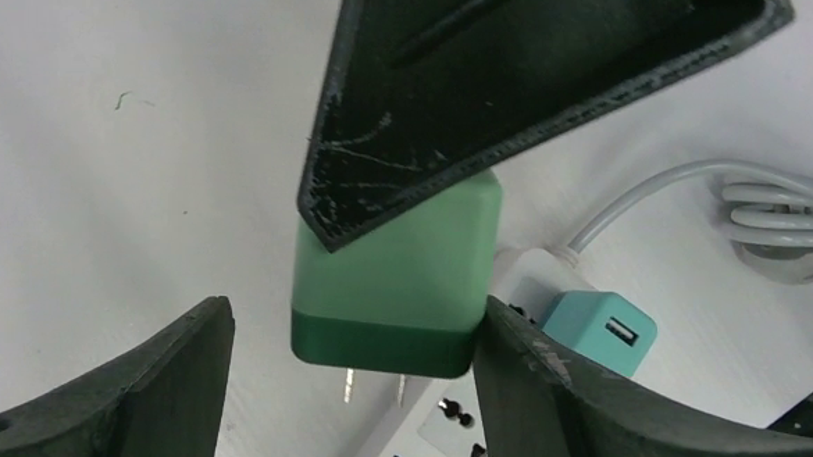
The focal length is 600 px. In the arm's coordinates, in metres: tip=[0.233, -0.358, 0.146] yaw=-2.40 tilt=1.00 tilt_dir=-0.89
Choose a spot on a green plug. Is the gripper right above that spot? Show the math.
Green plug: pixel (391, 293)
Spot straight below the gripper: (350, 309)
Error right in the image ≈ 0.006 m
Error up in the image ≈ 0.003 m
Image right, in the arm's axes = (cos(yaw), sin(yaw)) = (cos(-2.40), sin(-2.40)) = (-0.737, -0.675)
Image up, in the arm's axes = (-sin(yaw), cos(yaw)) = (0.675, -0.737)
Move = error right · image right + error up · image up = 0.006 · (-0.737, -0.675) + 0.003 · (0.675, -0.737) = (-0.002, -0.006) m
Target = tip + move = (0.233, -0.358) + (-0.002, -0.006) = (0.231, -0.364) m
Distance to move = √((-0.002)² + (-0.006)²) = 0.006 m
Lined up (within 0.02 m)? 0.006 < 0.02, so yes
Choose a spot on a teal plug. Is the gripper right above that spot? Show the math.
Teal plug: pixel (596, 322)
Spot straight below the gripper: (350, 309)
Error right in the image ≈ 0.092 m
Error up in the image ≈ -0.006 m
Image right, in the arm's axes = (cos(yaw), sin(yaw)) = (cos(-2.40), sin(-2.40)) = (-0.737, -0.675)
Image up, in the arm's axes = (-sin(yaw), cos(yaw)) = (0.675, -0.737)
Move = error right · image right + error up · image up = 0.092 · (-0.737, -0.675) + (-0.006) · (0.675, -0.737) = (-0.072, -0.058) m
Target = tip + move = (0.233, -0.358) + (-0.072, -0.058) = (0.161, -0.416) m
Distance to move = √((-0.072)² + (-0.058)²) = 0.092 m
Lined up (within 0.02 m)? 0.092 ≥ 0.02, so no
